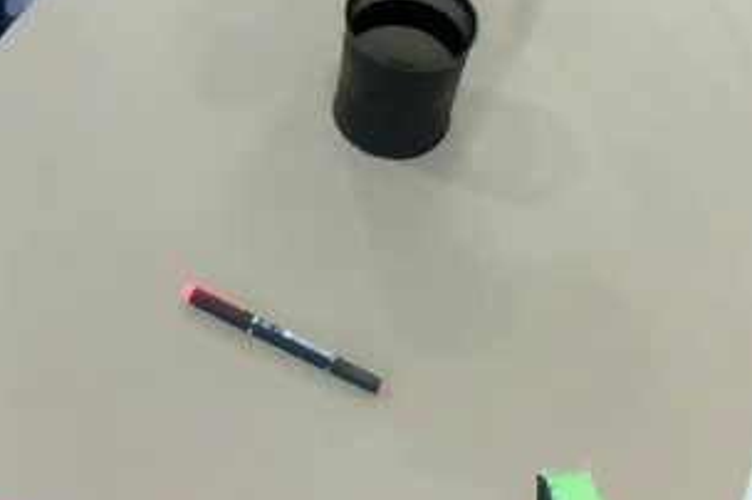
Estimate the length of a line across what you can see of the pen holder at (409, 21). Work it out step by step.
True span ≈ 7.4 cm
Edges: (341, 56), (462, 70)
Apparent span = sqrt((462 - 341)^2 + (70 - 56)^2) = 122 px
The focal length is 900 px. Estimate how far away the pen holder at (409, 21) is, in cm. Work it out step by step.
Distance = focal length * true span / apparent span = 900 * 7.4 / 122 = 54.6 cm
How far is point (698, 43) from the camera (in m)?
0.66
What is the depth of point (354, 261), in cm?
56.9
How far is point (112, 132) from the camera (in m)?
0.61
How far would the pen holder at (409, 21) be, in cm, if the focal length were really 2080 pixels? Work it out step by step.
Distance = focal length * true span / apparent span = 2080 * 7.4 / 122 = 126.2 cm
